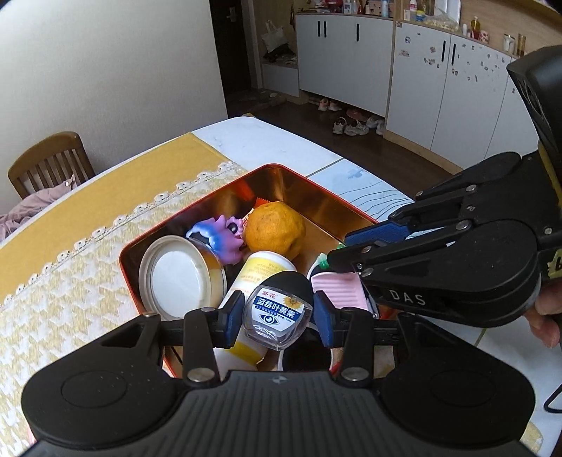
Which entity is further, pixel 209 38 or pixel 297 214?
pixel 209 38

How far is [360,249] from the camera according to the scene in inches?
6.20

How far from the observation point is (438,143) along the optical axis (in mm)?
1511

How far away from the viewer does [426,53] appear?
1185mm

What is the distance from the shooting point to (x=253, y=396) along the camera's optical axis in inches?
2.01

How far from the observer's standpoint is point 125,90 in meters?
0.833

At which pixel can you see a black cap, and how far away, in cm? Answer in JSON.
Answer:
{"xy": [288, 283], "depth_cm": 16.0}

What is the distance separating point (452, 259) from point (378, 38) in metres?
1.994

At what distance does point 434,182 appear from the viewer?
4.899 feet

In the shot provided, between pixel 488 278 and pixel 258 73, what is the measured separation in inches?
123.24

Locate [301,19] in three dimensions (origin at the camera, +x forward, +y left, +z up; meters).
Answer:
(1.731, -0.196, 1.886)

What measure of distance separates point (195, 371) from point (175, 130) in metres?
1.253

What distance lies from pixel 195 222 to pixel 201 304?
0.292ft

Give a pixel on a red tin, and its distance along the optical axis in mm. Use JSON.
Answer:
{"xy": [197, 225], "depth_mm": 220}

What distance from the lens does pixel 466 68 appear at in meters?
1.030

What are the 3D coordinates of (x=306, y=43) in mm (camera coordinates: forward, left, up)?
(1872, -248, 1686)

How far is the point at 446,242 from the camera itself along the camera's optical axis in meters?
0.103

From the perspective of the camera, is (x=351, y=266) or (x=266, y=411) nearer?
(x=266, y=411)

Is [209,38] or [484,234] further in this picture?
[209,38]
